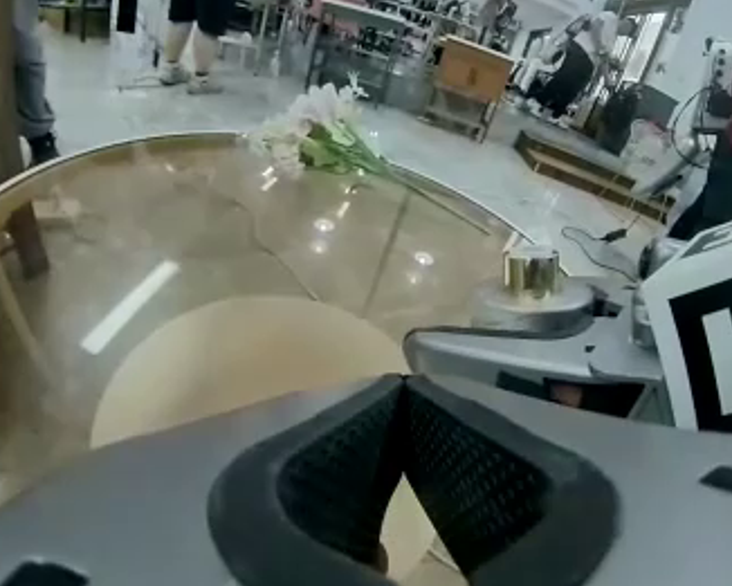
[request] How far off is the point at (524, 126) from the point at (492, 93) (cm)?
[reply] approximately 65.1 centimetres
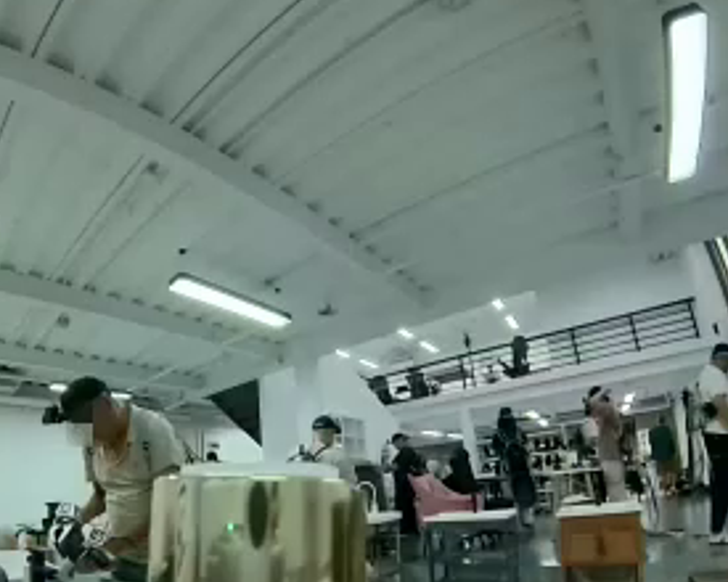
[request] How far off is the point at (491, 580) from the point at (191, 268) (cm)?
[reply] approximately 342.0 centimetres
